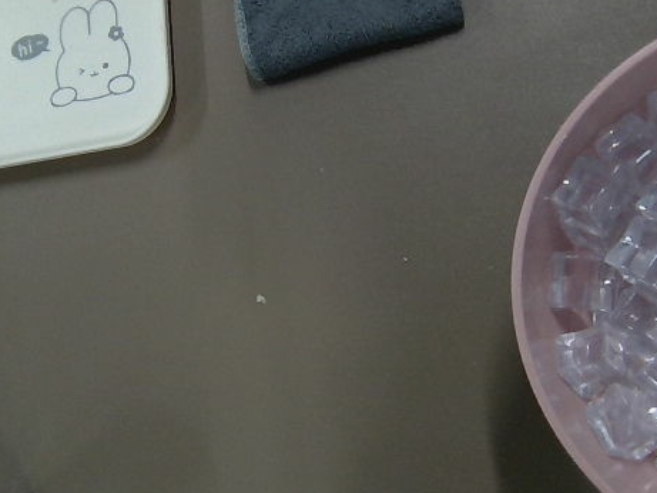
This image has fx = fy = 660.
Is the camera more than 16 cm away from the surface at (154,194)? Write 1 for yes and 0 for no.
=> 1
Guess how far the surface at (270,321) is from the lens. Answer in a sentence.
=> Seen from the camera, the surface at (270,321) lies at a depth of 36.7 cm.
Work out which of the surface at (600,211) and the surface at (143,237) is closer to the camera. Answer in a sentence.
=> Of the surface at (600,211) and the surface at (143,237), the shallower in depth is the surface at (600,211).
Along the viewing direction, how far away is the surface at (278,234)? Answer in a sentence.
=> Along the camera's viewing axis, the surface at (278,234) is 37.1 cm out.
